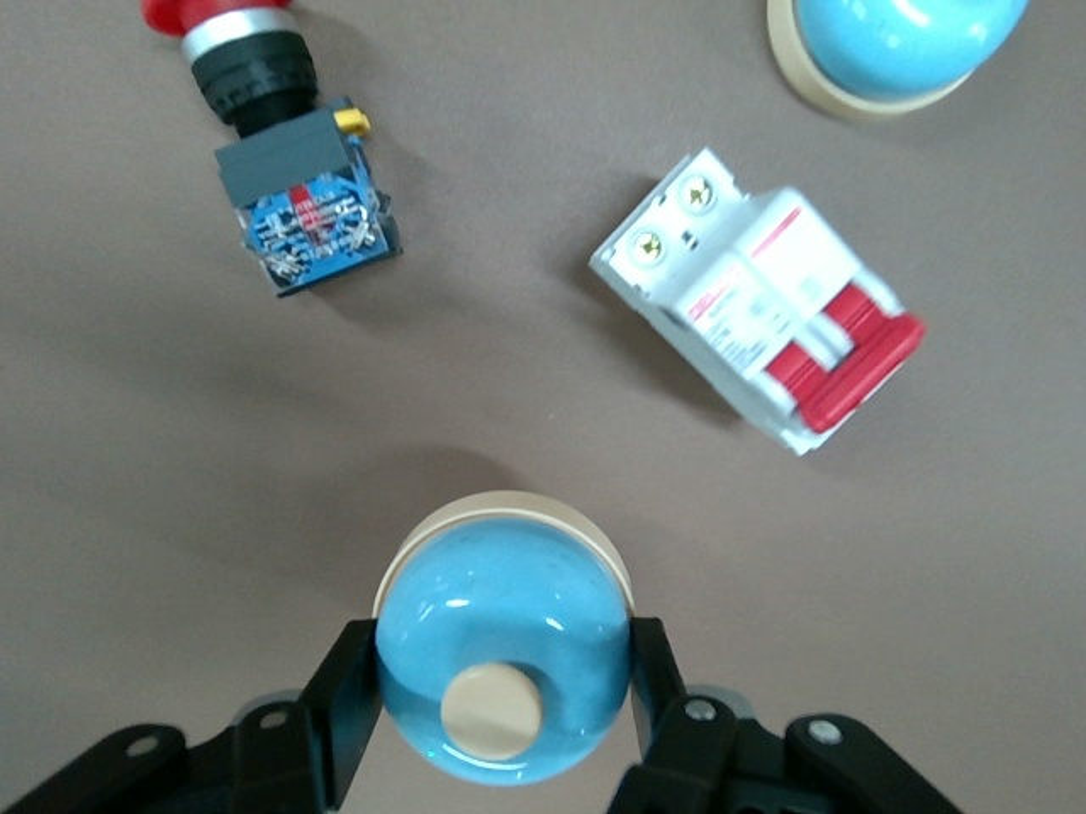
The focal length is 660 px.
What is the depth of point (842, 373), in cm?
14.0
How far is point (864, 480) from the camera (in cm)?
22.1
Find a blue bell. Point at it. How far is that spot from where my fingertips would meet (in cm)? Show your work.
Where the fingertips would meet: at (503, 648), depth ≈ 16.4 cm
Blue bell: at (499, 652), depth ≈ 12.9 cm
Forward = object depth - fingertip depth = 12.9 - 16.4 = -3.5 cm
Right of the fingertips ≈ 0.2 cm
Down from the fingertips ≈ -1.2 cm
Total distance = sqrt(forward^2 + right^2 + down^2) = sqrt((-3.5)^2 + 0.2^2 + (-1.2)^2) = 3.7 cm
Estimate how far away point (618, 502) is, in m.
0.217
